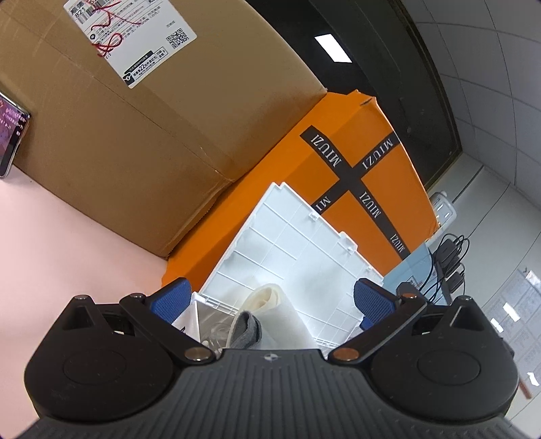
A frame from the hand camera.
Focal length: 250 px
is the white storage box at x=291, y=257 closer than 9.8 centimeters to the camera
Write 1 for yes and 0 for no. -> 0
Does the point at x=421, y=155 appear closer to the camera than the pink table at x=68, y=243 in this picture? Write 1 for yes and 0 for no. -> 0
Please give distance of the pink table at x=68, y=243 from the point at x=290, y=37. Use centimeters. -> 317.7 centimeters
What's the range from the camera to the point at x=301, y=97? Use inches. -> 9.3 inches
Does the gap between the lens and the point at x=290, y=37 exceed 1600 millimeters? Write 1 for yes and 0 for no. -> 1
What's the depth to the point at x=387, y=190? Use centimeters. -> 22.9 centimeters
